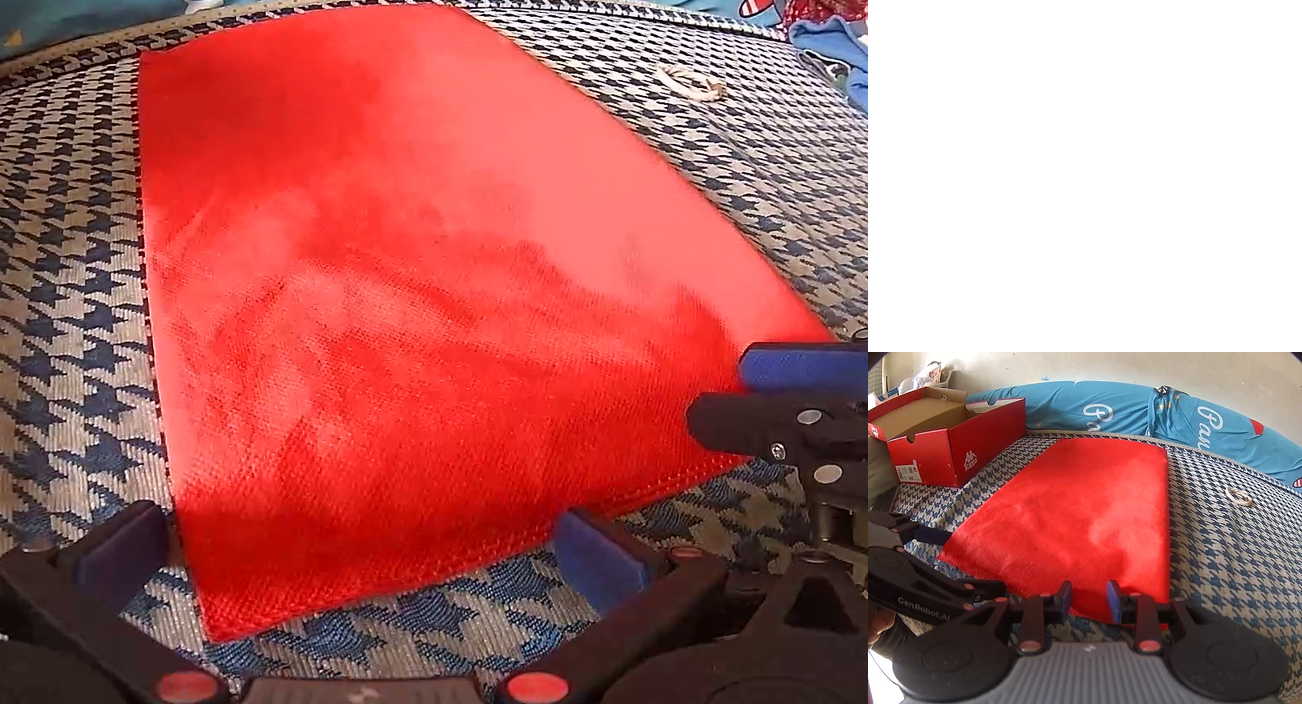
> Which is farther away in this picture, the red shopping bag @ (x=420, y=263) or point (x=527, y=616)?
It would be the red shopping bag @ (x=420, y=263).
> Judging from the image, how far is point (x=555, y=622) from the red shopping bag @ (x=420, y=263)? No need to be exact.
Close to 13cm.
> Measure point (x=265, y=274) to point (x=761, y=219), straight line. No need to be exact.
I'd say 25cm.
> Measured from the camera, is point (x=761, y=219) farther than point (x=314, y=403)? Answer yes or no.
yes
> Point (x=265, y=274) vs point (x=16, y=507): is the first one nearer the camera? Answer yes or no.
no
